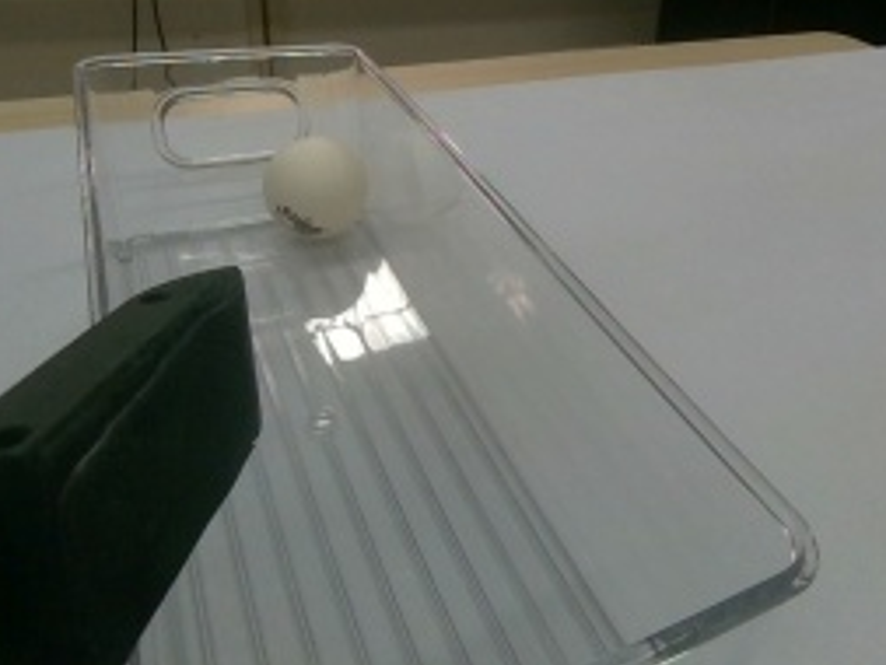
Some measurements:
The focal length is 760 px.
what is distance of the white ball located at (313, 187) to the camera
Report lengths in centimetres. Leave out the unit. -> 30.4
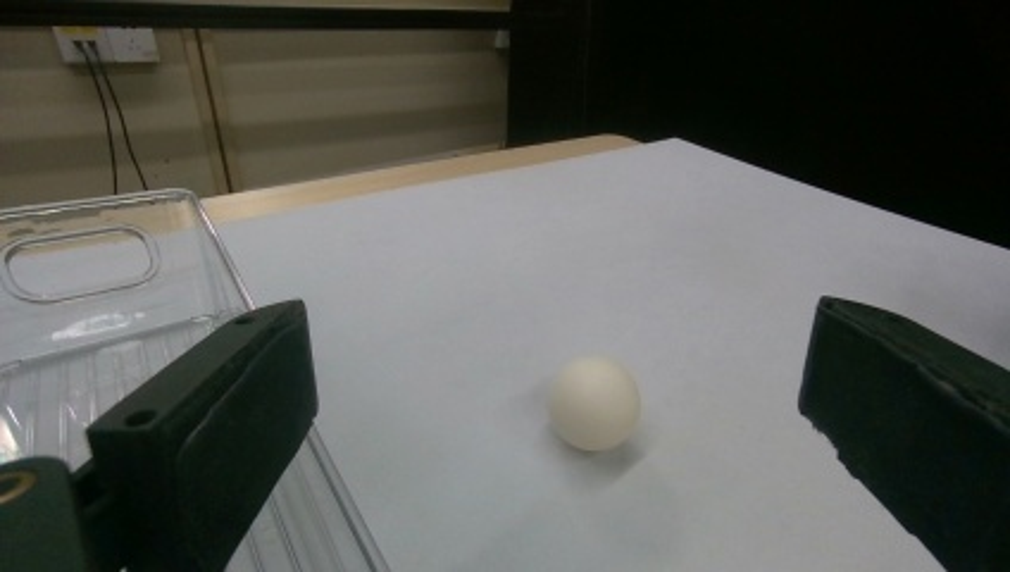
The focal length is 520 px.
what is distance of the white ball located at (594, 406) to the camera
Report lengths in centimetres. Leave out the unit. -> 20.7
